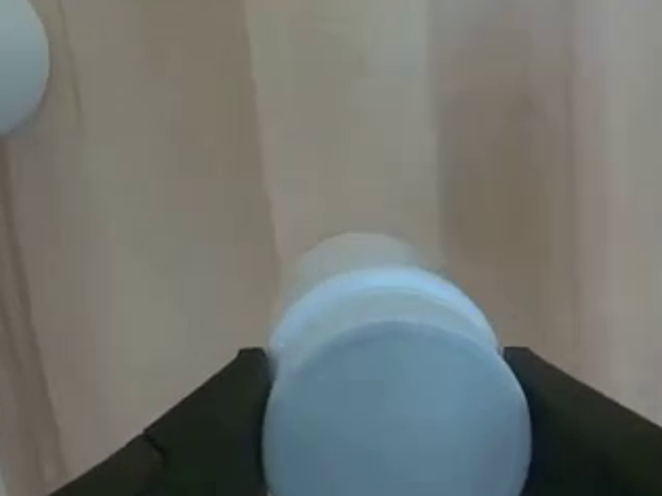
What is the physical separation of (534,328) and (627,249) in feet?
0.106

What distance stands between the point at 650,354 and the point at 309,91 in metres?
0.118

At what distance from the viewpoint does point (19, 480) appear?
0.628 feet

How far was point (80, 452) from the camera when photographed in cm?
19.0

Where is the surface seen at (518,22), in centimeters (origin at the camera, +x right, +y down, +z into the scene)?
(4.6, -5.6, 16.9)

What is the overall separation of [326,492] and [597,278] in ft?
0.401

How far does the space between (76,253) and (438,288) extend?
11.4 centimetres

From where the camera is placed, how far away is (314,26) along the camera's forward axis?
0.550 feet

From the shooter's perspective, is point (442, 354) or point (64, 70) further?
point (64, 70)

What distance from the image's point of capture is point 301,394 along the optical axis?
0.086 m

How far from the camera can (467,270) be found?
18.2cm

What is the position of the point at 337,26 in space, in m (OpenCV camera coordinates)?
(0.001, -0.054, 0.168)

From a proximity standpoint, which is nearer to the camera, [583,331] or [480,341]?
[480,341]

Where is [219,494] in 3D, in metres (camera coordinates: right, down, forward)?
(-0.011, 0.025, 0.067)

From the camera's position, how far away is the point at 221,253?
0.179 metres

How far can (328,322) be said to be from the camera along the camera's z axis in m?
0.090

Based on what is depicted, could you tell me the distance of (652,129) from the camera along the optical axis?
0.175m

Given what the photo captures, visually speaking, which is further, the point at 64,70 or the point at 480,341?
the point at 64,70

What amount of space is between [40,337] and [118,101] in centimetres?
6.7

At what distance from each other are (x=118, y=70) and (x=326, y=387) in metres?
0.115

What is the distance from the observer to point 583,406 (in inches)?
3.24
